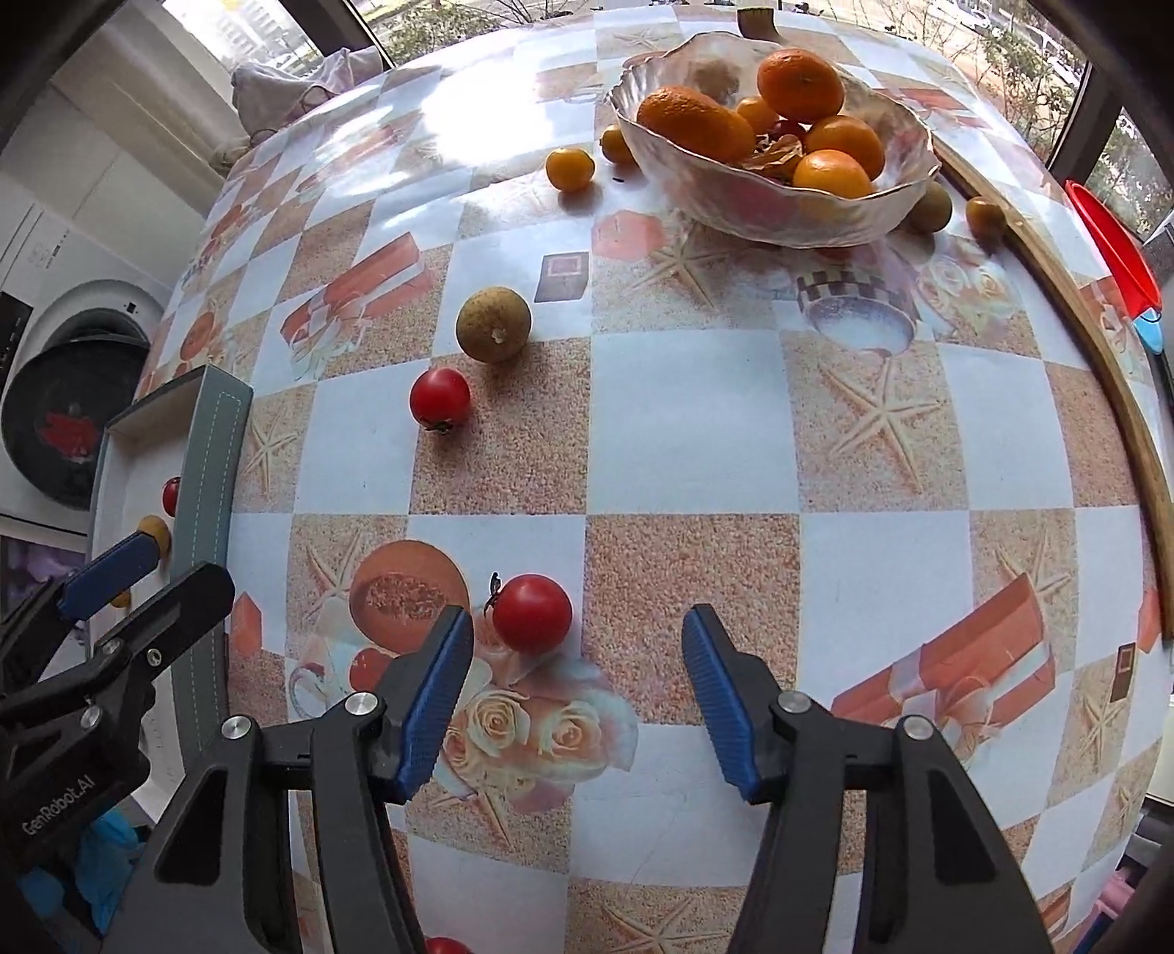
### How much is the width of the red tomato at (438,398)? A rough figure will do. Tell me briefly.
Looks like 0.02 m.

### From this vantage point, how far off is the red tomato at (438,398)? A rough figure will do. Tell me briefly.
Its depth is about 0.14 m.

### How much is the distance from the red tomato at (438,398) to the matte tan round fruit at (495,316)? A rough figure will do. Tell me briefly.
Best guess: 0.03 m.

### At what distance from the camera does the matte tan round fruit at (495,316) appear? A rough figure will do. Tell me briefly.
It's 0.14 m away.

